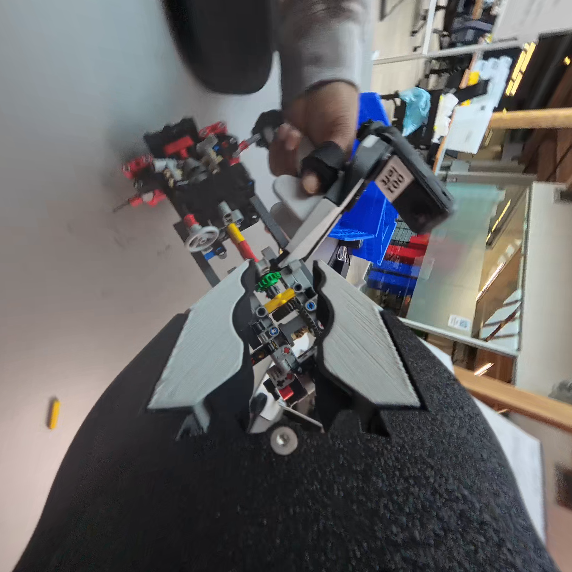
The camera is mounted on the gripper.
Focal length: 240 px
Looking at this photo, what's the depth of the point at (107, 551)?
I'd say 3.8 centimeters.
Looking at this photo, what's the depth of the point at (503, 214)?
I'd say 480.8 centimeters.
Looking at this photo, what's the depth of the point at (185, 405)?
I'd say 6.2 centimeters.
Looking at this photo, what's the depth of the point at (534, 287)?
I'd say 376.5 centimeters.
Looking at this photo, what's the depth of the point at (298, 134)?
I'd say 19.8 centimeters.
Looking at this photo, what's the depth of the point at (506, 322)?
I'd say 370.7 centimeters.
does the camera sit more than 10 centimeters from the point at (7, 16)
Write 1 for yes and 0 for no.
1
